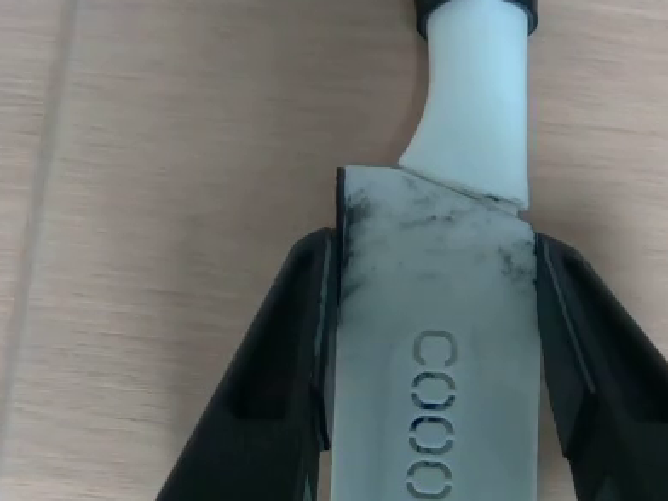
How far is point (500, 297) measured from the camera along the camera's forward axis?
0.12 metres

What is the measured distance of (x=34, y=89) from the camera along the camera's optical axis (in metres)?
0.15

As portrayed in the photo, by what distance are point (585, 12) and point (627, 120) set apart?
32 millimetres

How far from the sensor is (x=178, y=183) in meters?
0.14

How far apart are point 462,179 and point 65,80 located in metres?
0.10

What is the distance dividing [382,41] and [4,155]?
0.10 metres

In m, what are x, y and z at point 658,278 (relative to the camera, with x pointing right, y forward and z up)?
(0.079, 0.127, -0.007)

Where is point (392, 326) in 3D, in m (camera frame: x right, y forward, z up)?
(0.013, 0.122, -0.017)

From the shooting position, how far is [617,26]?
0.14 metres

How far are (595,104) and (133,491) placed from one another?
14.4cm

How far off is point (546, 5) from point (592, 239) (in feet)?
0.21

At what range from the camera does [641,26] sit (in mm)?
141

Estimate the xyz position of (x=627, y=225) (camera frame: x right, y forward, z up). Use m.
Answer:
(0.072, 0.131, 0.006)

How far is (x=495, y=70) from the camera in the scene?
13.1cm

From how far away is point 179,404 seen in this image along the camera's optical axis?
131 mm

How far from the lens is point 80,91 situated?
0.491 ft

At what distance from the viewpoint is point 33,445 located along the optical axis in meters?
0.13

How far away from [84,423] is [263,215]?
6.2 centimetres
